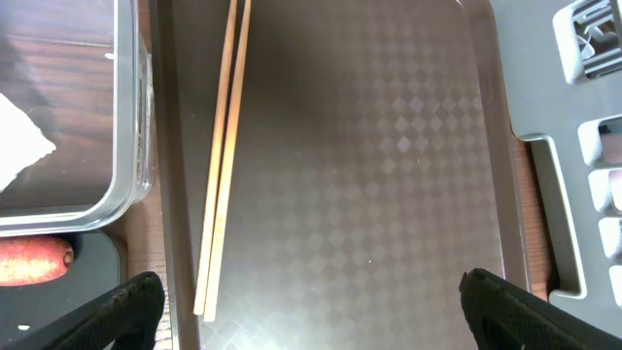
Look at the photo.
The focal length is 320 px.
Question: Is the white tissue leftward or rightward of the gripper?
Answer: Left.

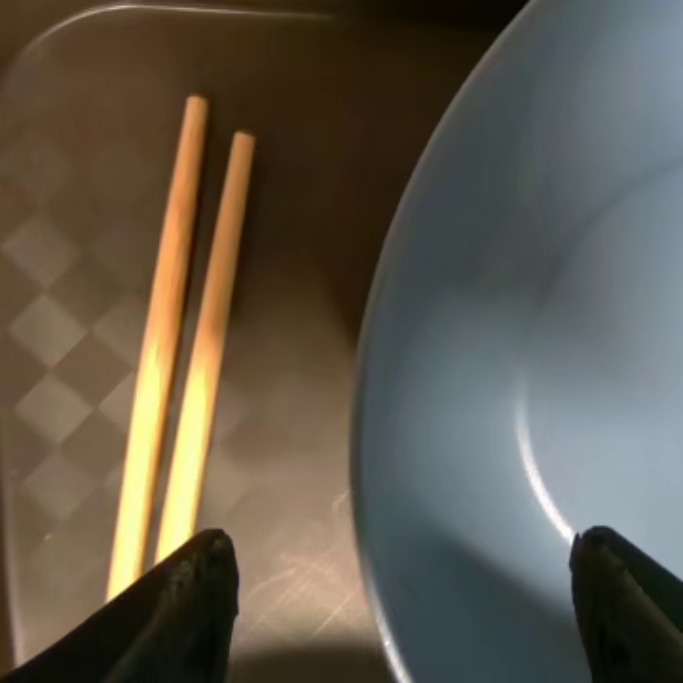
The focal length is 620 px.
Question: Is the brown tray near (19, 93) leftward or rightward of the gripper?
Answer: Left.

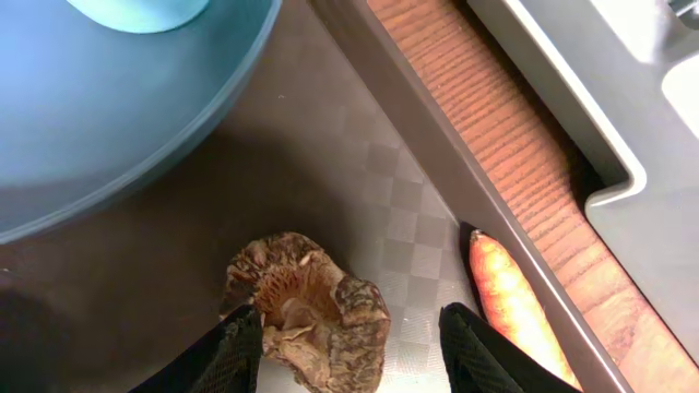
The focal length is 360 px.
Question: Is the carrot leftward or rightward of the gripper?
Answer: Right.

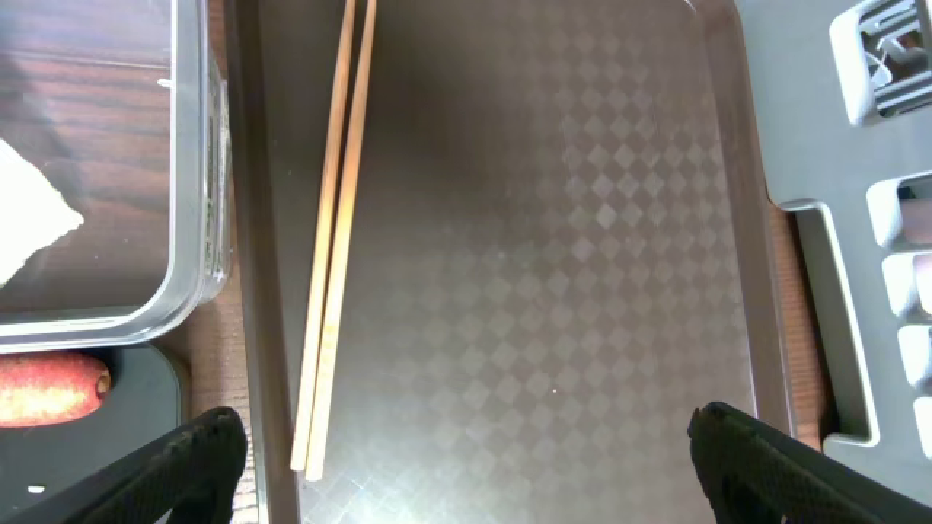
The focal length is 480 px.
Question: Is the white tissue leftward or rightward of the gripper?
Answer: Left.

